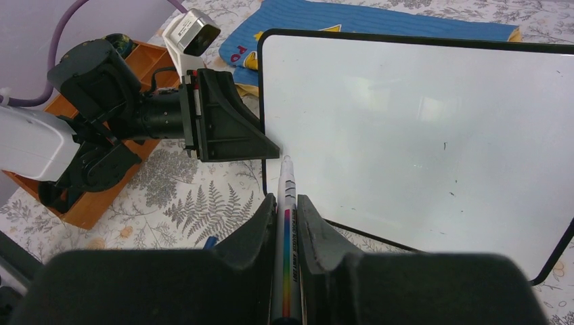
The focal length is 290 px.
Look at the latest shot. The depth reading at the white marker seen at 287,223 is 11.9 cm.
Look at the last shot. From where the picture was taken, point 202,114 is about 30.5 cm away.
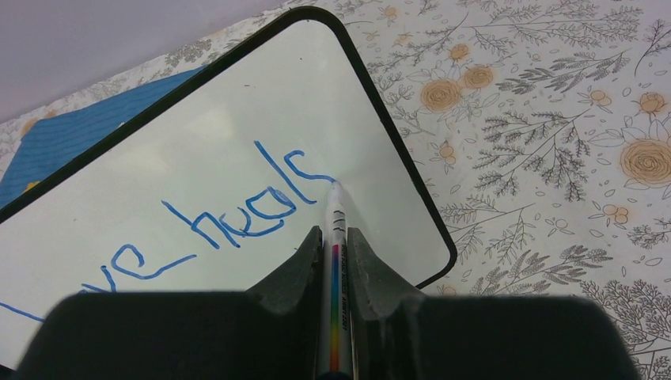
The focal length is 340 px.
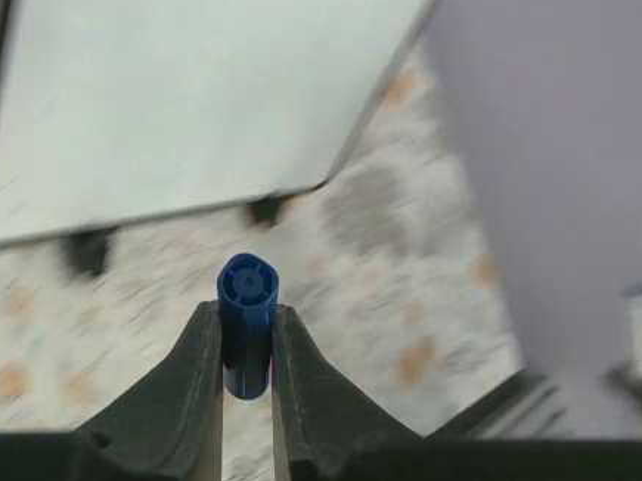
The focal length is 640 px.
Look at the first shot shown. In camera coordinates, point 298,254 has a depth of 10.2 cm.
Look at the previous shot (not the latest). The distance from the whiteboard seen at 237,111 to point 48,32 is 48.8 cm.
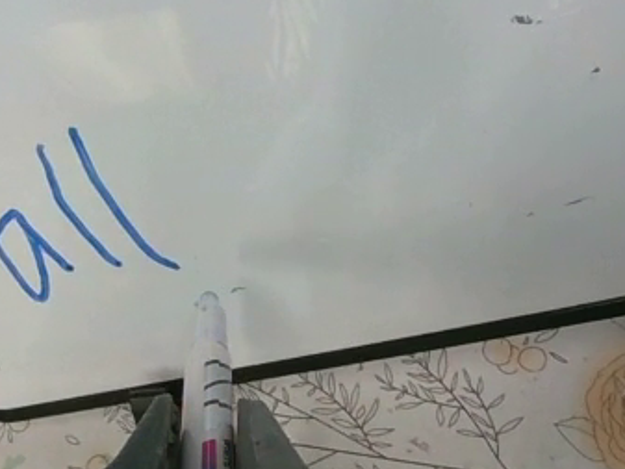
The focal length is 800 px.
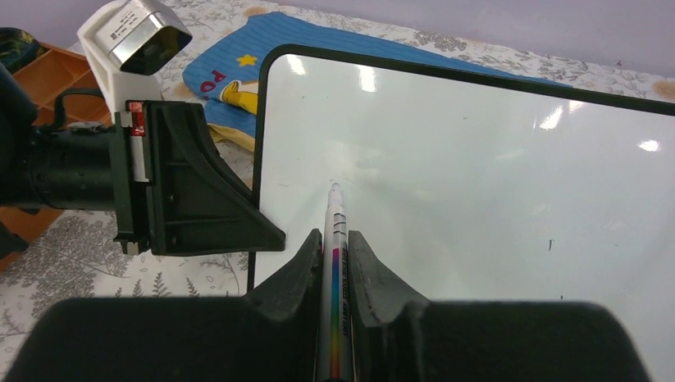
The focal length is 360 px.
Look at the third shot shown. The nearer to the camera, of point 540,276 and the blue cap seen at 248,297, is the blue cap seen at 248,297.
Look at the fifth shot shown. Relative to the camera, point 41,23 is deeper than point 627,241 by 37.0 cm.
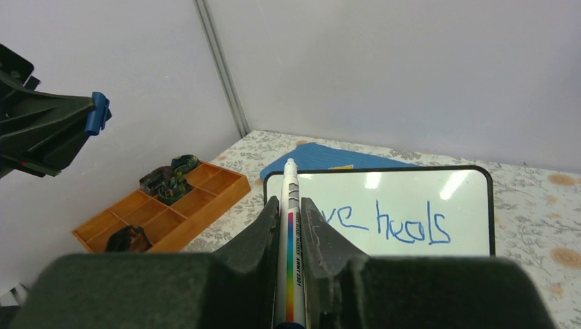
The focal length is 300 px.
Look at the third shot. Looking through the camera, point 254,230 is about 48.1 cm away.
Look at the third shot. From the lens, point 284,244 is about 50.3 cm away.
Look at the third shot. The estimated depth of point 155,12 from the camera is 27.5 cm.
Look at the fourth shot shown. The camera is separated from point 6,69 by 20.4 cm.
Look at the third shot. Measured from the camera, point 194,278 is 42.3 cm away.
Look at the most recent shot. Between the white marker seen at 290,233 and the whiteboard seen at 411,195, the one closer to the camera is the white marker.
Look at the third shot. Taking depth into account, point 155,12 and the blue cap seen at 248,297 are 19.7 cm apart.
